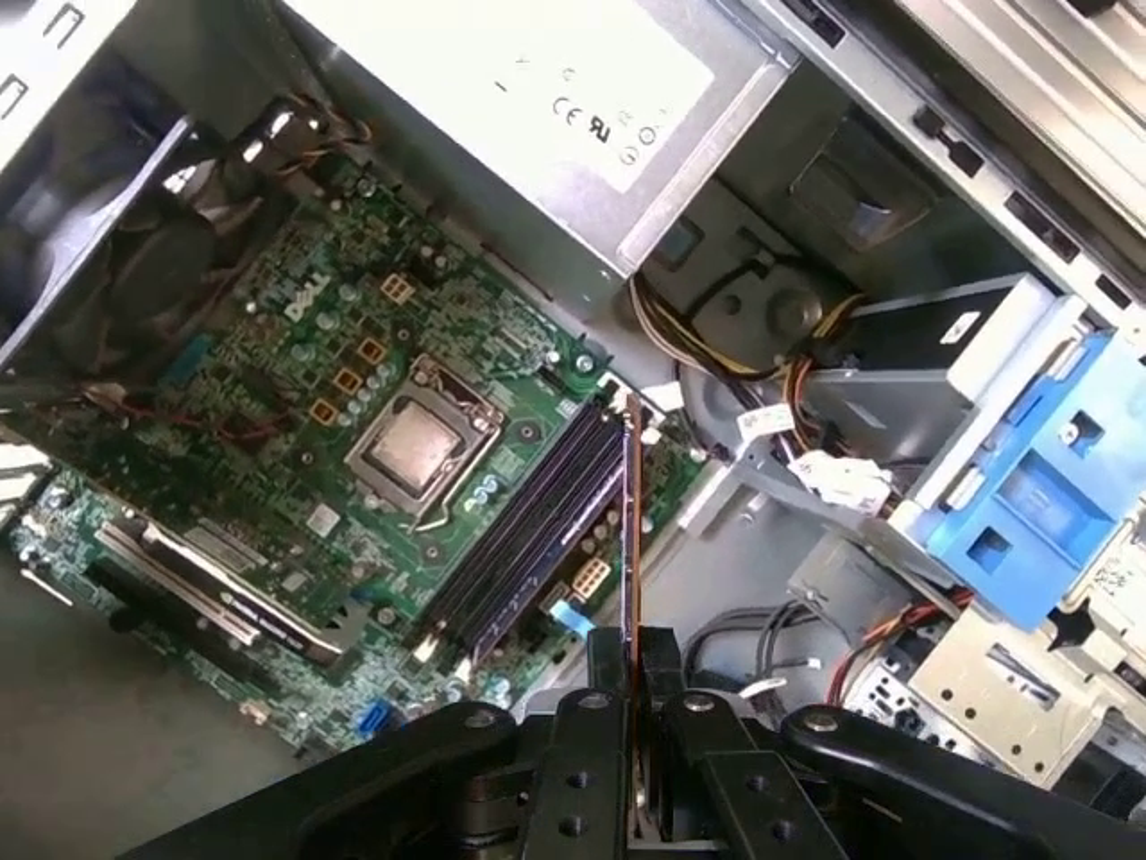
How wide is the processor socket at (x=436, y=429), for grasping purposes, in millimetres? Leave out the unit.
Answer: 49
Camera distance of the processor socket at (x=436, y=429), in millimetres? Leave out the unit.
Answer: 337
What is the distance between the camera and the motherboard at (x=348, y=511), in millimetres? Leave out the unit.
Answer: 342
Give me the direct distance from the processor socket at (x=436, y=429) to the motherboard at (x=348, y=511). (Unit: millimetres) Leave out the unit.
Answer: 59
